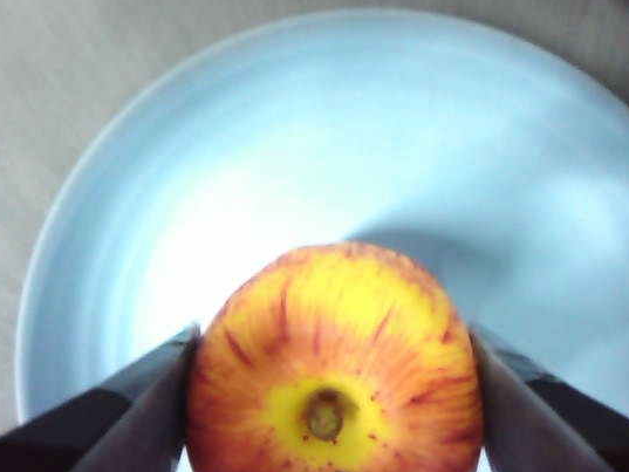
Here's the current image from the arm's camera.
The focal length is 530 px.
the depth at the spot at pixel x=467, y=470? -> Around 7.3 centimetres.
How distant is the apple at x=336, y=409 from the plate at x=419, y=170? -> It comes to 8.9 centimetres.
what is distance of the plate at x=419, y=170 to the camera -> Roughly 16.3 centimetres from the viewpoint.
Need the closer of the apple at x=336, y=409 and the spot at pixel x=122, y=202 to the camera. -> The apple at x=336, y=409 sits closer.
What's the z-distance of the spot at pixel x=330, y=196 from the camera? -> It's 16.8 centimetres away.
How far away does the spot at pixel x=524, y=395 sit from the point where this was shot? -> Depth: 8.2 centimetres.
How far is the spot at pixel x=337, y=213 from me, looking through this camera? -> The camera is 16.8 centimetres from the spot at pixel x=337, y=213.
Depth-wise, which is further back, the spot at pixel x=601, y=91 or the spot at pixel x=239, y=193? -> The farther one is the spot at pixel x=239, y=193.
